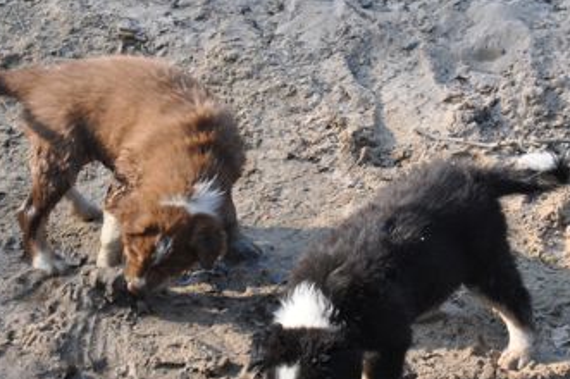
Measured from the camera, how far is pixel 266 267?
773 cm

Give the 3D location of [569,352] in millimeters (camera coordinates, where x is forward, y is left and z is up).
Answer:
(7002, -1477, -846)

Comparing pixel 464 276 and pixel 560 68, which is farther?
pixel 560 68

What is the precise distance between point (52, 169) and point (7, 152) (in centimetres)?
105

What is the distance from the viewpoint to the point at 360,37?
904cm

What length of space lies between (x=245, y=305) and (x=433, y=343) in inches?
42.1

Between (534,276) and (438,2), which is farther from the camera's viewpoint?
(438,2)

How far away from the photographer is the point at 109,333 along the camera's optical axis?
720 centimetres

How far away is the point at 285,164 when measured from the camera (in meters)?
8.45

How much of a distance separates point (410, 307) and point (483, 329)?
107 cm

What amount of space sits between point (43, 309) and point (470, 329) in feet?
7.63

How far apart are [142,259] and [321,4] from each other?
113 inches

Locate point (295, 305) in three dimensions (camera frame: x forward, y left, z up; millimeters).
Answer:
(6040, -46, -521)

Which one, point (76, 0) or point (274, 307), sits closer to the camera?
point (274, 307)

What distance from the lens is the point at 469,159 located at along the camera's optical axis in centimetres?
816

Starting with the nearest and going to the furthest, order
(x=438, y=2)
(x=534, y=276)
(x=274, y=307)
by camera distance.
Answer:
1. (x=274, y=307)
2. (x=534, y=276)
3. (x=438, y=2)

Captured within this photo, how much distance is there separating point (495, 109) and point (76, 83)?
2613 mm

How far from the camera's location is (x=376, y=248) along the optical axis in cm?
632

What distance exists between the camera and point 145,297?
24.0 feet

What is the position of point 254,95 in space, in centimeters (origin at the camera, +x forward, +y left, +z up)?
(882, 20, 61)

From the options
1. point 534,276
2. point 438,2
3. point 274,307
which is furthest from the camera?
point 438,2

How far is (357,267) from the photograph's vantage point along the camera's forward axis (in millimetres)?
6194

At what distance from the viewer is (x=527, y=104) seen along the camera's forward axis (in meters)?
8.44
